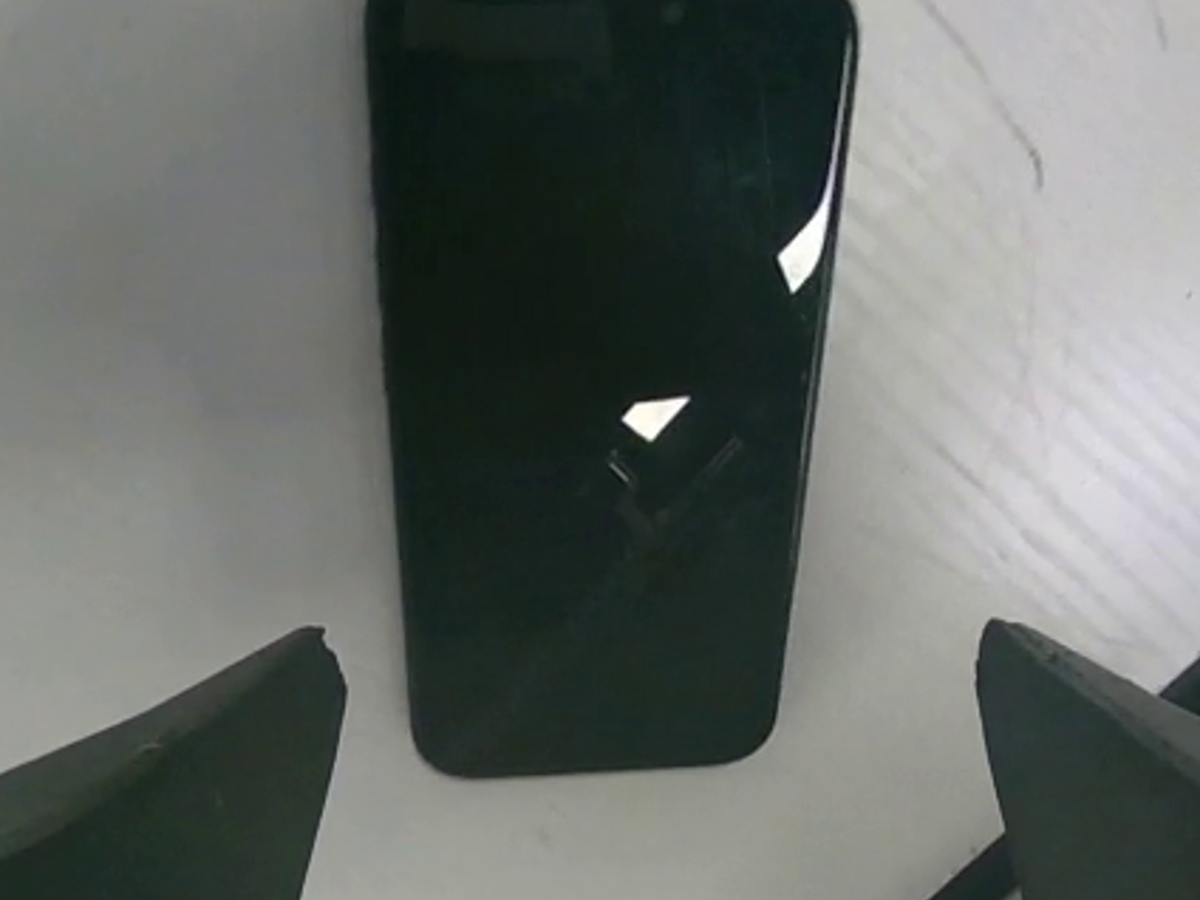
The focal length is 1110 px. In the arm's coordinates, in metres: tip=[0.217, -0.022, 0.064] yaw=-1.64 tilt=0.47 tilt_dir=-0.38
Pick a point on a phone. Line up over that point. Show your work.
Phone: pixel (612, 128)
Going straight down, the gripper lands at: (617, 503)
Error right in the image ≈ 0.001 m
Error up in the image ≈ 0.062 m
Image right, in the arm's axes = (cos(yaw), sin(yaw)) = (cos(-1.64), sin(-1.64)) = (-0.069, -0.998)
Image up, in the arm's axes = (-sin(yaw), cos(yaw)) = (0.998, -0.069)
Move = error right * image right + error up * image up = 0.001 * (-0.069, -0.998) + 0.062 * (0.998, -0.069) = (0.062, -0.005) m
New position = tip + move = (0.217, -0.022) + (0.062, -0.005) = (0.279, -0.027) m
Distance to move = sqrt(0.062^2 + (-0.005)^2) = 0.062 m
Lined up already (within 0.02 m)? 0.062 >= 0.02, so no
